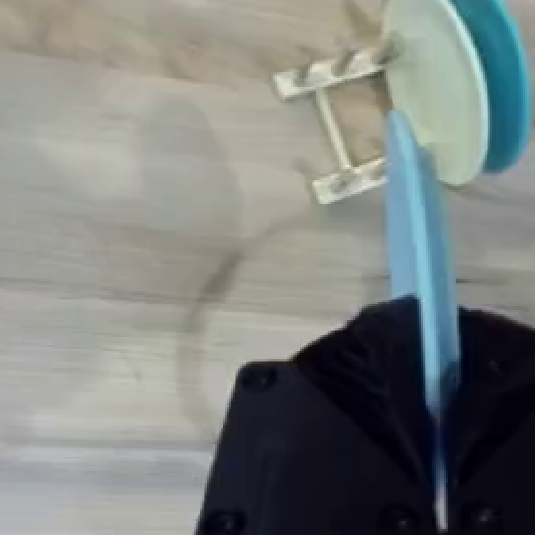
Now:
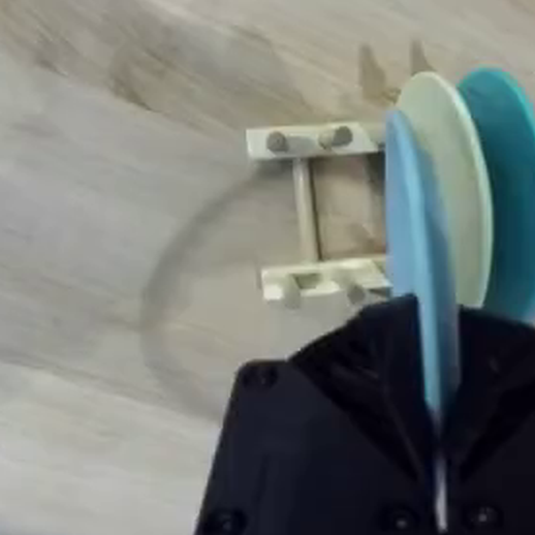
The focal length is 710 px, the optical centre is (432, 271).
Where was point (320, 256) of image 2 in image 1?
[354, 163]
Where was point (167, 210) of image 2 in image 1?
[228, 155]
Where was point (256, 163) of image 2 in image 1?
[288, 101]
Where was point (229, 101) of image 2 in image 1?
[254, 61]
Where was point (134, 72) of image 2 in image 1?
[178, 55]
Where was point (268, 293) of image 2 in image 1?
[322, 199]
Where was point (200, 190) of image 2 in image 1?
[249, 135]
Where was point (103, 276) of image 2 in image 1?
[192, 218]
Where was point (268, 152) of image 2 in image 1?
[294, 88]
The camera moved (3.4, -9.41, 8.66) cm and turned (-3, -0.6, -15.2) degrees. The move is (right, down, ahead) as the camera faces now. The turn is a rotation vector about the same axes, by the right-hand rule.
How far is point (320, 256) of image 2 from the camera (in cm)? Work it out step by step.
Same point in image 1: (354, 163)
Lens distortion: small
Corrected for the turn = (354, 163) rotated by (3, 0.6, 15.2) degrees = (397, 109)
Disparity in y = 109 - 256 = -147 px
Pixels from centre = 109 - 271 = -162 px
Depth = (focal length × move down - pixels from centre × move ahead) / disparity = (710 × (-9.41) - (-162) × 8.66) / (-147) = (-6681.1 - (-1402.92)) / (-147) = -5278.18 / (-147) = 35.9 cm
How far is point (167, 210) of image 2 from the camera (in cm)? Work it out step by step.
Same point in image 1: (228, 155)
Lens distortion: small
Corrected for the turn = (228, 155) rotated by (3, 0.6, 15.2) degrees = (276, 68)
Disparity in y = 68 - 210 = -142 px
Pixels from centre = 68 - 271 = -203 px
Depth = (focal length × move down - pixels from centre × move ahead) / disparity = (710 × (-9.41) - (-203) × 8.66) / (-142) = (-6681.1 - (-1757.98)) / (-142) = -4923.12 / (-142) = 34.7 cm
